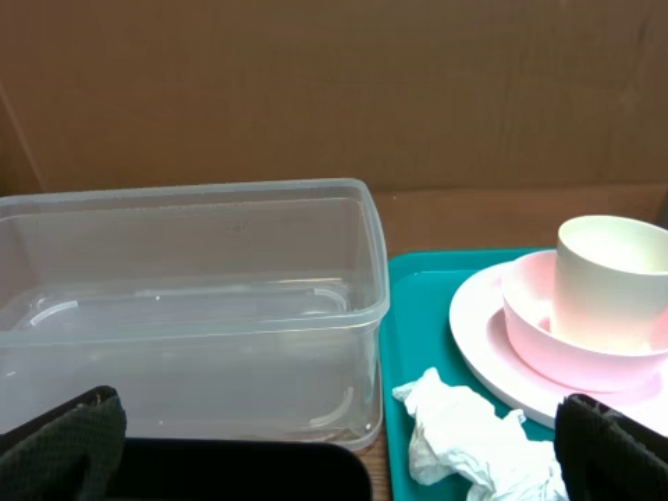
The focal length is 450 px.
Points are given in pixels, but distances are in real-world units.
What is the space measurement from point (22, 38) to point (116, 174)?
19.7 centimetres

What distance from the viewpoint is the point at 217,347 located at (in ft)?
0.810

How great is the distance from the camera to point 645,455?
6.8cm

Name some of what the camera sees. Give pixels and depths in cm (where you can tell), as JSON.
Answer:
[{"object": "clear plastic tub", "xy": [146, 195]}, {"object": "pink bowl", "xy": [550, 347], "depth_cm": 28.3}]

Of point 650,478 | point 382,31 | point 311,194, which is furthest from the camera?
point 382,31

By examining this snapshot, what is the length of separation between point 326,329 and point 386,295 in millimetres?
35

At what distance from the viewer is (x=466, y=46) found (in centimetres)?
53.4

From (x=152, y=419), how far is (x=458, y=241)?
344mm

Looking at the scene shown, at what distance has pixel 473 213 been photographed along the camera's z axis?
54.7 centimetres

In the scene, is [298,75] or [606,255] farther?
[298,75]

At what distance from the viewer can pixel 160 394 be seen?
0.274 m

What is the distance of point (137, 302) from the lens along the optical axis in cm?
41.6

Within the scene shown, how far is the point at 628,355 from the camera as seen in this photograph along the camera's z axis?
26.0 cm

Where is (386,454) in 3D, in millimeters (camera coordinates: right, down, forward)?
(31, 122, 269)

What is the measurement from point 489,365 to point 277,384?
142 millimetres

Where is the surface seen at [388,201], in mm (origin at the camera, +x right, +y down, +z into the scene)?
(72, -65, 594)

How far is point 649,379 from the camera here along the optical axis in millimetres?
282

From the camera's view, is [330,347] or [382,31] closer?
[330,347]
